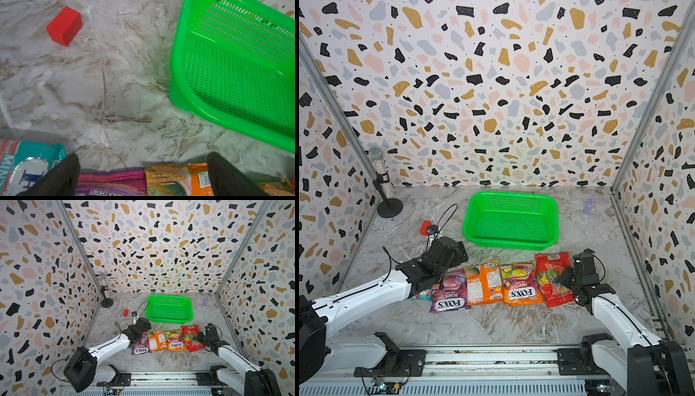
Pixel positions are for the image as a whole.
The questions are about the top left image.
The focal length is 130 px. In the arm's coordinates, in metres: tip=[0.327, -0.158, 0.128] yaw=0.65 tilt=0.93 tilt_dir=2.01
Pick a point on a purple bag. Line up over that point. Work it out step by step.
Purple bag: pixel (111, 185)
Where the gripper would land: (122, 155)
Error right in the picture ≈ -0.013 m
Error up in the picture ≈ -0.033 m
Picture right, in the arm's axes = (cos(yaw), sin(yaw)) = (cos(0.65), sin(0.65)) = (0.796, 0.605)
Picture up, in the arm's axes = (-sin(yaw), cos(yaw)) = (-0.605, 0.796)
Move = error right × picture right + error up × picture up = -0.013 × (0.796, 0.605) + (-0.033) × (-0.605, 0.796) = (0.010, -0.034) m
New position = tip + move = (0.327, -0.158) + (0.010, -0.034) = (0.337, -0.192) m
Length of the move = √(0.010² + (-0.034)²) = 0.035 m
Already lined up (within 0.02 m)? 0.035 ≥ 0.02, so no
